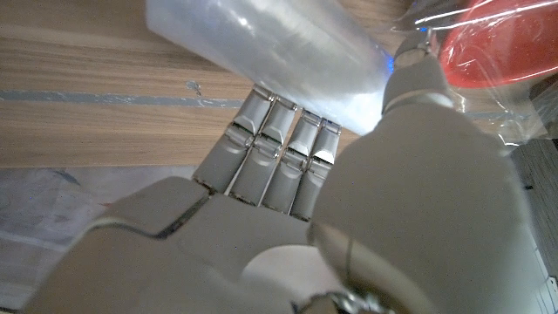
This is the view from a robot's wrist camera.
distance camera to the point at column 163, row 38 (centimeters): 16.4
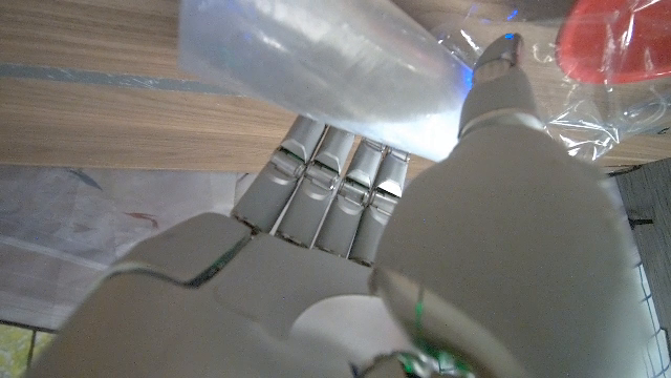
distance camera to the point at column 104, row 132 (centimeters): 30.1
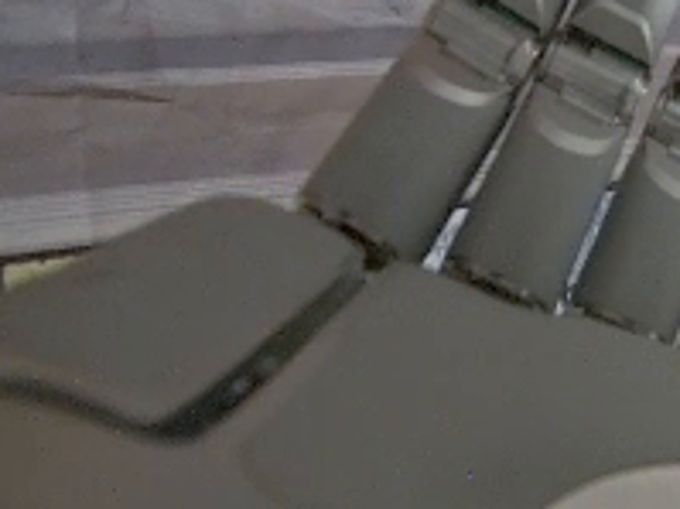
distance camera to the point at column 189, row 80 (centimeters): 55.2
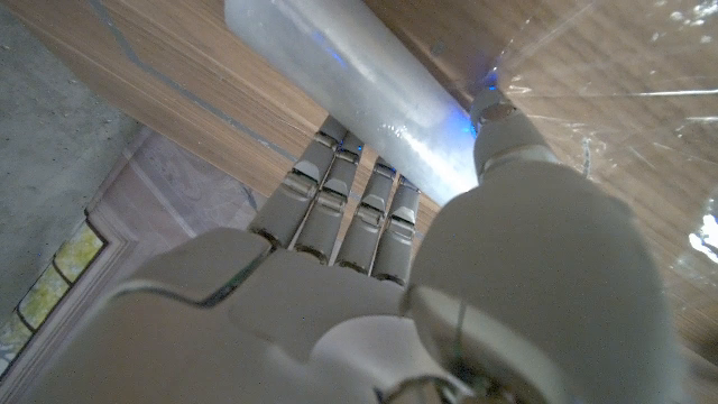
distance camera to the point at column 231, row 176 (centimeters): 51.5
